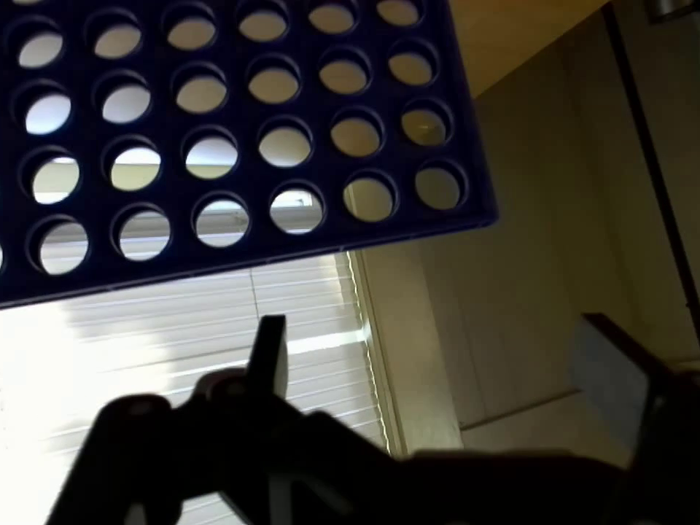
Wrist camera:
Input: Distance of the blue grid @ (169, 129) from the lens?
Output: Around 244 millimeters
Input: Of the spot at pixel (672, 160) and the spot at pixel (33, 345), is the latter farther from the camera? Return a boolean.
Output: False
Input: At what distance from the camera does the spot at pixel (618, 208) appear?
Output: Around 1204 millimeters
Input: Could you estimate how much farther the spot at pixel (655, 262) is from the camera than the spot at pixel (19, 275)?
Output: Around 926 millimeters
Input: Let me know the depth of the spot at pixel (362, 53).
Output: Around 264 millimeters
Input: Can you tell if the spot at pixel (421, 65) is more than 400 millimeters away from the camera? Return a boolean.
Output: False
